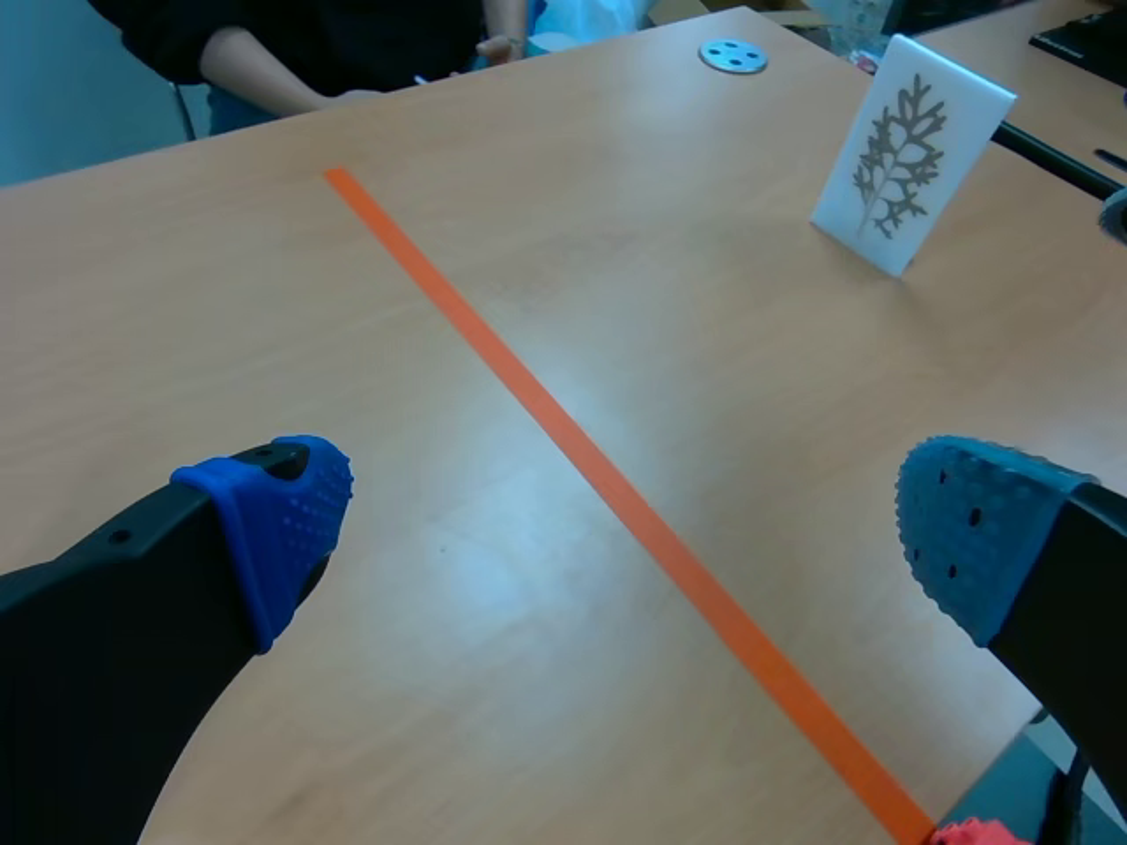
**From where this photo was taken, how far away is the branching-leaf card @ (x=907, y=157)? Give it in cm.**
~49.6 cm.

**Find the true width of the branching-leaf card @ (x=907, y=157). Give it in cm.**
~9.0 cm.

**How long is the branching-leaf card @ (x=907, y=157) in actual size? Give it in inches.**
~5.7 in.

